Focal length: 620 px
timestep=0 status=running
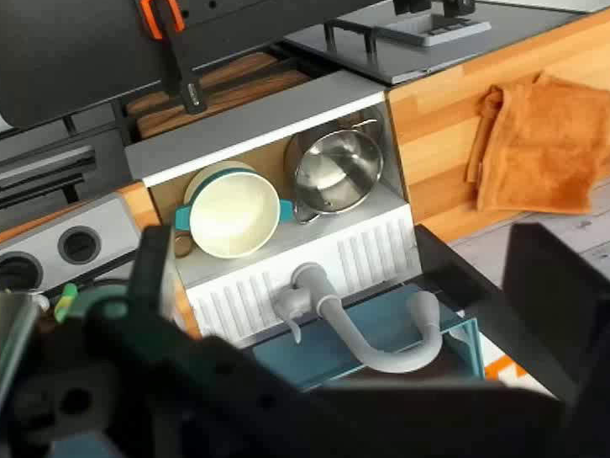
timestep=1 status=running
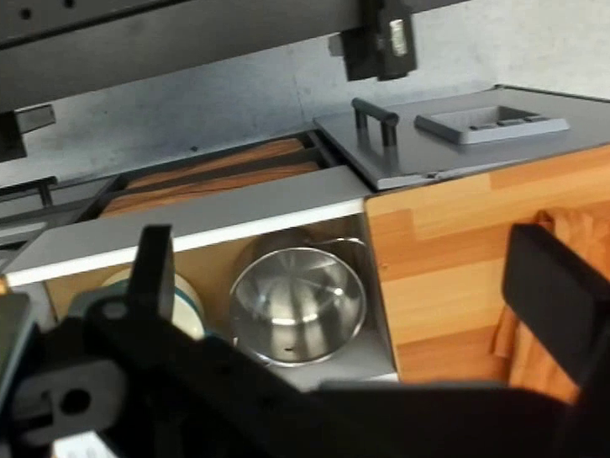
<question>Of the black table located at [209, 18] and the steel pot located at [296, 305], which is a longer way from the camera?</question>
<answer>steel pot</answer>
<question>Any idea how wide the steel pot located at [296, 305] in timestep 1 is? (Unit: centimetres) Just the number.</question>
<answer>13.2</answer>
